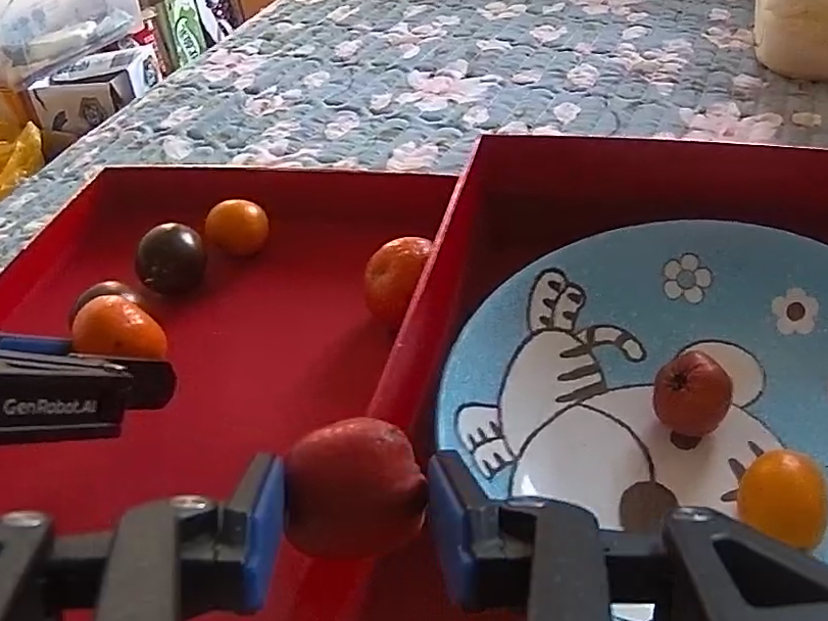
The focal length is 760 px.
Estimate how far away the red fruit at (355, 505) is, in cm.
14.0
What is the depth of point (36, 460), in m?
0.313
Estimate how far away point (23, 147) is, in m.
1.148
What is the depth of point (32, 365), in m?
0.185
